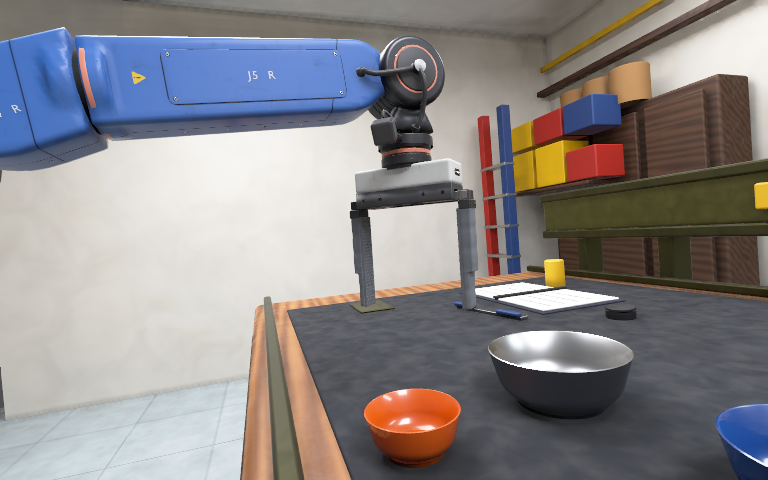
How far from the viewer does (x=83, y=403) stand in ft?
9.077

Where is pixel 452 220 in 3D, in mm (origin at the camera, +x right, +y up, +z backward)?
(639, 182, -3647)

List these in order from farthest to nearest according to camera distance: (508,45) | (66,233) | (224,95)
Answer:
(508,45) > (66,233) > (224,95)

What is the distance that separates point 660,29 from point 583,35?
0.907m

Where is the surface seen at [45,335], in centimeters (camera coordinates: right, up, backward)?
(-234.0, -66.0, -270.2)

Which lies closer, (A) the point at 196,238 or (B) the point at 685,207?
(B) the point at 685,207

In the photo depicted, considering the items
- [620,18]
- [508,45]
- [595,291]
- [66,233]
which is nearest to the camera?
[595,291]

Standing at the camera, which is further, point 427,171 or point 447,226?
point 447,226

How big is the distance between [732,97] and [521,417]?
2819 mm

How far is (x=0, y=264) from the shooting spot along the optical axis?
2.628 m

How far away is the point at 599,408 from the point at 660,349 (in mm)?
351

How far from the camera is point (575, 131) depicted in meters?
2.881

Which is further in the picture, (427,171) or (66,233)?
(66,233)

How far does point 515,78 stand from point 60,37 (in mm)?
4116

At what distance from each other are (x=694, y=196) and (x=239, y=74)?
1556 mm

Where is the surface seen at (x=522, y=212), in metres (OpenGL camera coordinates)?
(1.375, 0.273, -3.880)

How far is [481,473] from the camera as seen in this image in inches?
16.22

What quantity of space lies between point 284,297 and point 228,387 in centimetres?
77.2

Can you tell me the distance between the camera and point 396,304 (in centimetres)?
139.9

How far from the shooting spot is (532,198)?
3.917 metres

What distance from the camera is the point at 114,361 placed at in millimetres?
2825

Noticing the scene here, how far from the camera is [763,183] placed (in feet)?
3.772

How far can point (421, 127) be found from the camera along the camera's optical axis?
0.473 meters
